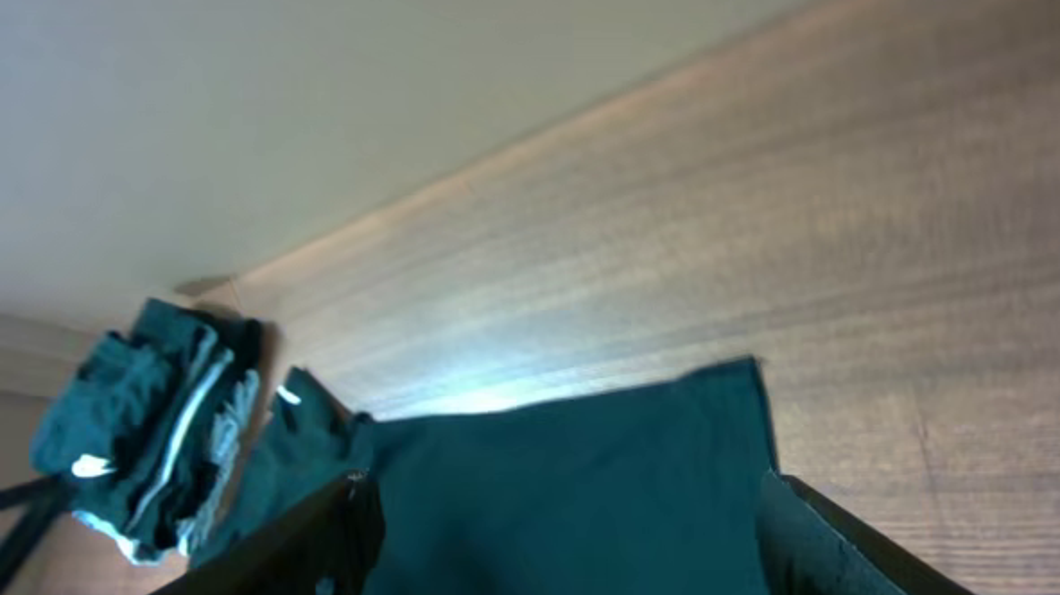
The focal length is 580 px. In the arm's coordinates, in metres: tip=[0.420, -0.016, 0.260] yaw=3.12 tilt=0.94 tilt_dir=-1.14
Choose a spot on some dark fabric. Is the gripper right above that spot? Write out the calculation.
Dark fabric: at (571, 504)
Going straight down, the gripper lands at: (829, 515)
Error right in the picture ≈ -0.164 m
Error up in the picture ≈ 0.006 m
Picture right, in the arm's axes = (cos(yaw), sin(yaw)) = (cos(3.12), sin(3.12)) = (-1.000, 0.022)
Picture up, in the arm's axes = (-sin(yaw), cos(yaw)) = (-0.022, -1.000)
Move = error right × picture right + error up × picture up = -0.164 × (-1.000, 0.022) + 0.006 × (-0.022, -1.000) = (0.164, -0.010) m
Target = tip + move = (0.420, -0.016) + (0.164, -0.010) = (0.584, -0.026) m
Distance to move = √(0.164² + (-0.010)²) = 0.164 m
Lined up (within 0.02 m)? 0.164 ≥ 0.02, so no
